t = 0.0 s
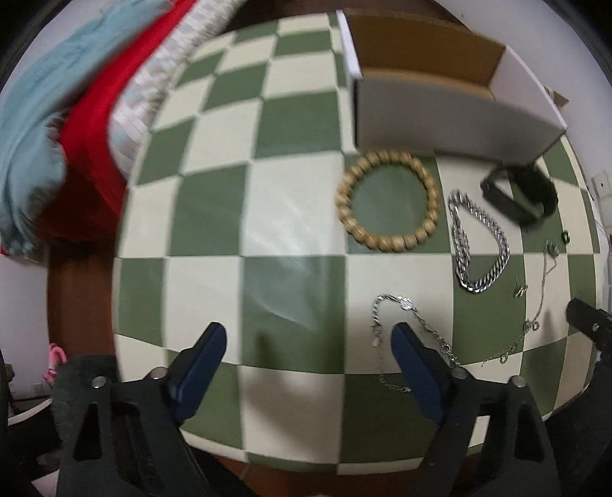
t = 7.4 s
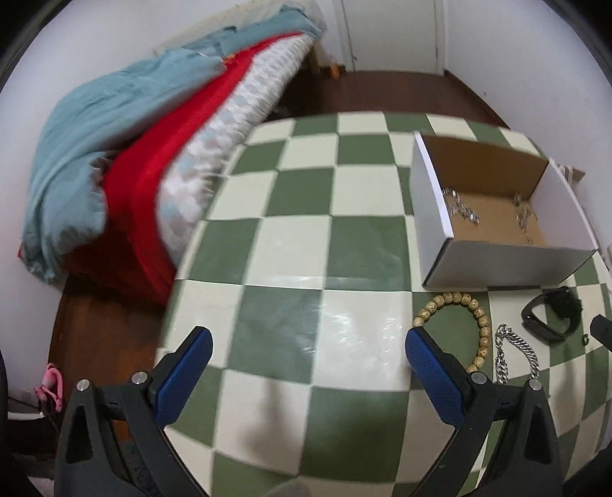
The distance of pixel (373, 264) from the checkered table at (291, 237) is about 9 cm.
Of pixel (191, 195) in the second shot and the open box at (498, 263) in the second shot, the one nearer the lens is the open box at (498, 263) in the second shot.
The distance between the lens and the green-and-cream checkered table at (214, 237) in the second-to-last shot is 17 cm.
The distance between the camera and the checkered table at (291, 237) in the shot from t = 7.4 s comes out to 23 cm.
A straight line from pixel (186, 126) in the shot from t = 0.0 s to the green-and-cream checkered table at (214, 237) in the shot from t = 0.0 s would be 15 cm long.
